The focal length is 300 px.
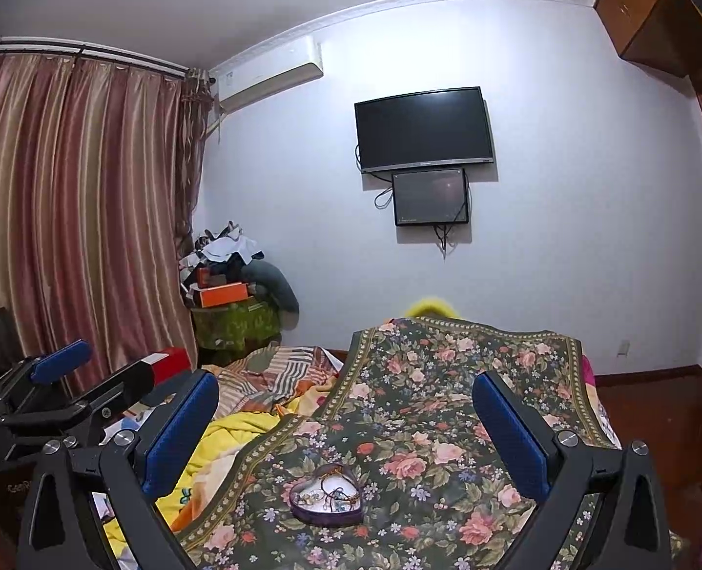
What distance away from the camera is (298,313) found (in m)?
2.016

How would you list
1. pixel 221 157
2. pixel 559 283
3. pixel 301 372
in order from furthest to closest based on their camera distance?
pixel 221 157 → pixel 559 283 → pixel 301 372

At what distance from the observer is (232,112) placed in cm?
195.7

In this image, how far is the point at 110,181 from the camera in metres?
1.372

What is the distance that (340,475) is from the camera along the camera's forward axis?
0.384 metres

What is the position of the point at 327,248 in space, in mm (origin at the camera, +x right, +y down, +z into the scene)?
(-142, -227, 1847)

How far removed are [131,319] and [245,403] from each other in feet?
3.843

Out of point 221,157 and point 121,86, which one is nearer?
point 121,86

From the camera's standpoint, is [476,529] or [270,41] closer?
[476,529]

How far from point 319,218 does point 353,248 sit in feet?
0.955

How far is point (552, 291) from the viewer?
1382 millimetres

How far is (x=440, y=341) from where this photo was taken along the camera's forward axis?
91.8cm

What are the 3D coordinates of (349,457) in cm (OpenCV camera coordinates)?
(0.0, 28.1, 43.6)

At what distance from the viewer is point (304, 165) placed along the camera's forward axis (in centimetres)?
180.0

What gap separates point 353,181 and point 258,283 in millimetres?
837

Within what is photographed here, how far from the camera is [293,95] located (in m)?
1.741

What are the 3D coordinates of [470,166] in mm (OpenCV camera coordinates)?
(641, -631, 1435)

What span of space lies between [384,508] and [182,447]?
373 millimetres

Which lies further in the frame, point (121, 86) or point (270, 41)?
point (270, 41)

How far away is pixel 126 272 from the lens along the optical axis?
1.491 metres

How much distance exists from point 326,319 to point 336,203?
2.415 ft

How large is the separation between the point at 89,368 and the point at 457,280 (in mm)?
2136

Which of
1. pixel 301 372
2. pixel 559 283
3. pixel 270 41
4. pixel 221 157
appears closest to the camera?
pixel 301 372
